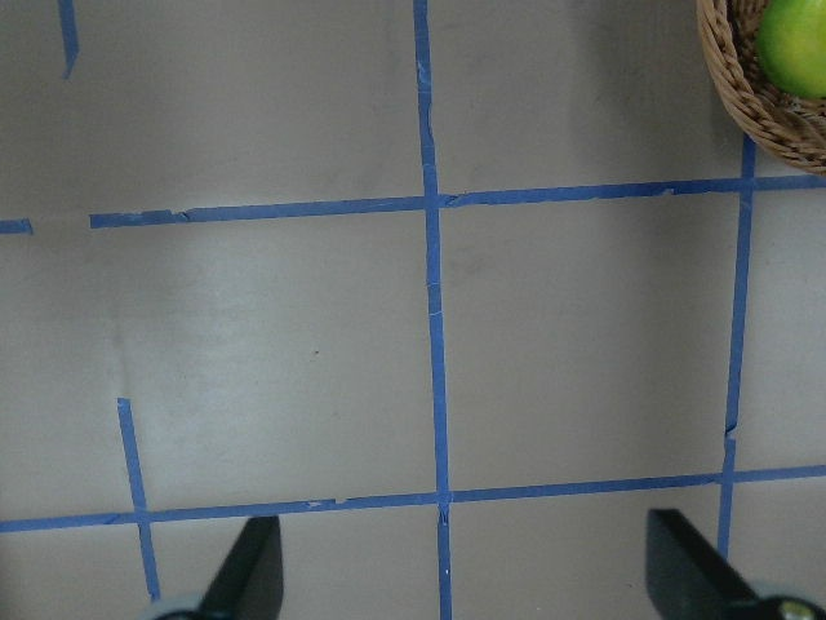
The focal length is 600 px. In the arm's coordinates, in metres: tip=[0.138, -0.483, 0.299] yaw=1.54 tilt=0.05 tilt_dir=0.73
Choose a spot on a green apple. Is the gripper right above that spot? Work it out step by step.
Green apple: at (793, 26)
Where the gripper would land: (419, 328)
Error right in the picture ≈ 0.225 m
Error up in the picture ≈ 0.191 m
Picture right, in the arm's axes = (cos(yaw), sin(yaw)) = (cos(1.54), sin(1.54)) = (0.031, 1.000)
Picture up, in the arm's axes = (-sin(yaw), cos(yaw)) = (-1.000, 0.031)
Move = error right × picture right + error up × picture up = 0.225 × (0.031, 1.000) + 0.191 × (-1.000, 0.031) = (-0.184, 0.231) m
New position = tip + move = (0.138, -0.483) + (-0.184, 0.231) = (-0.046, -0.252) m
Length of the move = √((-0.184)² + 0.231²) = 0.295 m
Lined up (within 0.02 m)? 0.295 ≥ 0.02, so no
